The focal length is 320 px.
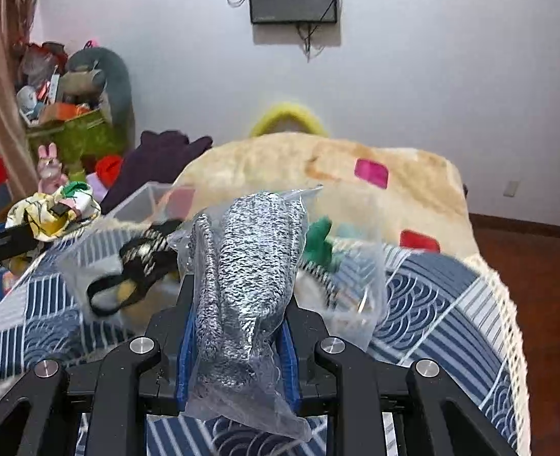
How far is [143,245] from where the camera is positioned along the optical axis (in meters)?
0.205

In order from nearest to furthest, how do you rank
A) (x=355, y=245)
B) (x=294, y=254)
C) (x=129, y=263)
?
(x=294, y=254) < (x=129, y=263) < (x=355, y=245)

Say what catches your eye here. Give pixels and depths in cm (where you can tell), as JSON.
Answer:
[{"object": "clear plastic bin", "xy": [79, 264]}, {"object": "clear plastic bag", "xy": [247, 269]}, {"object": "blue-and-white patterned cloth", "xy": [420, 304], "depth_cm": 24.6}]

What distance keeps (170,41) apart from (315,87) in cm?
78.7

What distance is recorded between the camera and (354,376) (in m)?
0.069

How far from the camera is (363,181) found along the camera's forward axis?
69.5 cm

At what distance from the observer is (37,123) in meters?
1.228

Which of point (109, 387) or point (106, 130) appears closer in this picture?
point (109, 387)

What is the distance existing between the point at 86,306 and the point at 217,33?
148.1 cm

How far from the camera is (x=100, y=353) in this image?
0.227m

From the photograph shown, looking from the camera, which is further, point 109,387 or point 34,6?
point 34,6

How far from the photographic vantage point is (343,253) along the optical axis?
13.51 inches

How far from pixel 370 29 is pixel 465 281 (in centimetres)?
132.2

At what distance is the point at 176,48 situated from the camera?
4.535ft

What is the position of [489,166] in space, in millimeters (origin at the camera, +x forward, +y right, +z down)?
(1385, 1126, -296)

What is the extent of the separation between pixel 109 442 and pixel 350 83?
59.93 inches

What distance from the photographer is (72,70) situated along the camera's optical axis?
138.5 cm

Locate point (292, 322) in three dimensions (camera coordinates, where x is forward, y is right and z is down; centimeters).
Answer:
(9.7, 0.4, 2.9)
